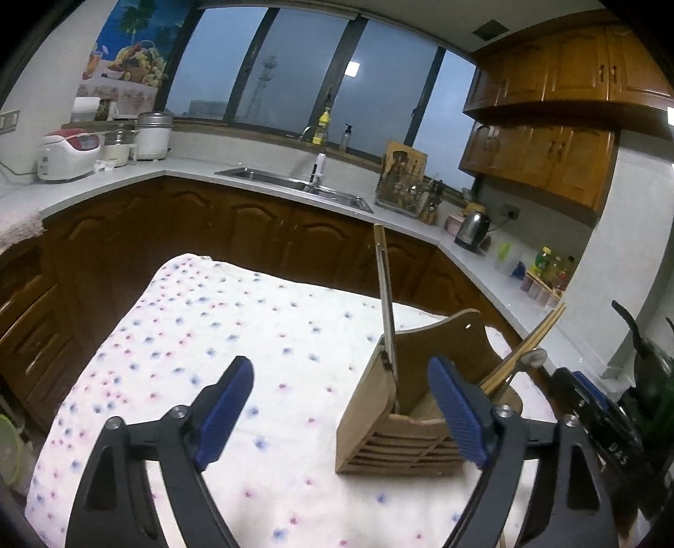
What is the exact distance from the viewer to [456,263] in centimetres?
111.7

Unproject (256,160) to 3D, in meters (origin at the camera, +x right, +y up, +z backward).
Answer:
(-0.569, 0.861, -1.662)

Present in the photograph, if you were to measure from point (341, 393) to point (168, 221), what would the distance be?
54.08 inches

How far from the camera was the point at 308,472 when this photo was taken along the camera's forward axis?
0.24 m

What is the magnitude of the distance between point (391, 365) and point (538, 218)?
1.53m

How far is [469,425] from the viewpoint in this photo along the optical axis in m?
0.07

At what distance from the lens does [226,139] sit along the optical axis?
1.55 m

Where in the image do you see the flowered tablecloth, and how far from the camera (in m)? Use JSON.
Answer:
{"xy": [211, 337], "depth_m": 0.366}

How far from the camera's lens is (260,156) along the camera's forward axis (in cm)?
164.8

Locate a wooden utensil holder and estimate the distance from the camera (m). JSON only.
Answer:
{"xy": [405, 426], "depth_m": 0.190}

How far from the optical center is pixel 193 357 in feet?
1.06

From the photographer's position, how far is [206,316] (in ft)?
1.31

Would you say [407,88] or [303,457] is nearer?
[303,457]

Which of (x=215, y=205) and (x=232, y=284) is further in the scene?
(x=215, y=205)

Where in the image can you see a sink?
(295, 190)

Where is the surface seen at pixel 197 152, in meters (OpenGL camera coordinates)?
(-1.012, 0.949, -1.558)

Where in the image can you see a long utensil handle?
[386, 295]

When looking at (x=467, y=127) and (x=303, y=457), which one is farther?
(x=467, y=127)

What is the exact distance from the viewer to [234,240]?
4.371 ft

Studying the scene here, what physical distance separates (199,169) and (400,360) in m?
1.53

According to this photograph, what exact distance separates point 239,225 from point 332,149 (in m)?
0.89
